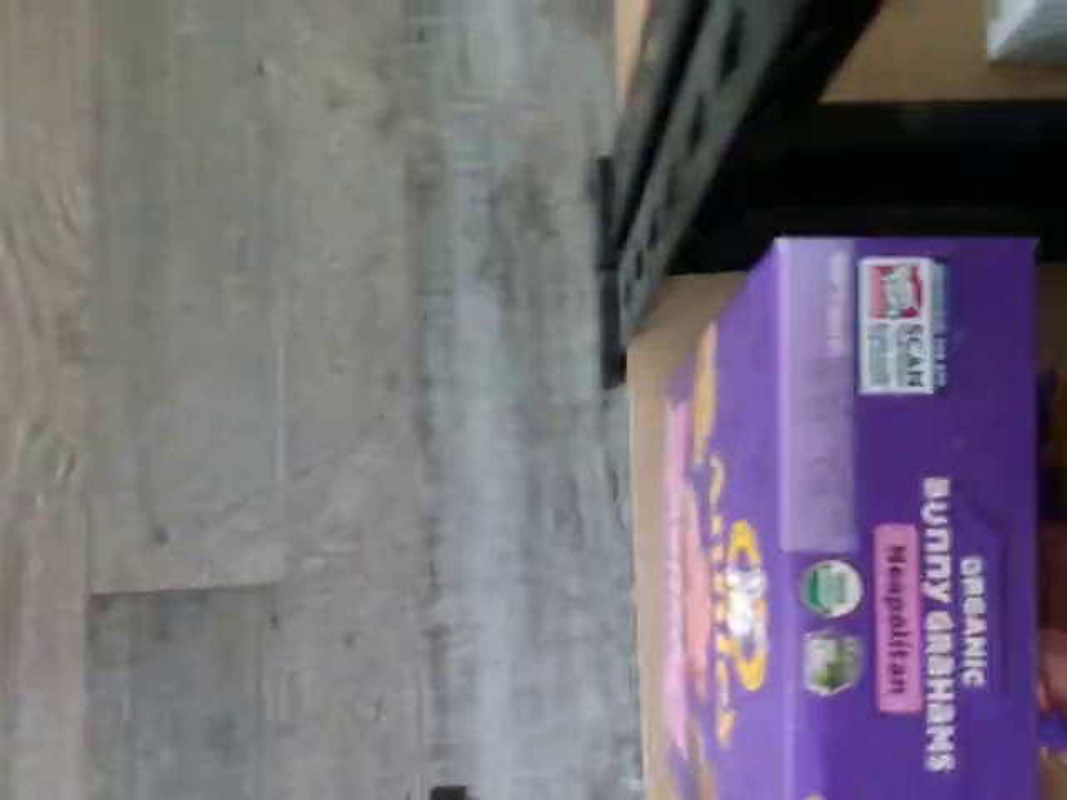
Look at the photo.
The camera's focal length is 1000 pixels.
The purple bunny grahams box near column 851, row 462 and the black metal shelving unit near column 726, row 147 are 2.6 inches apart.
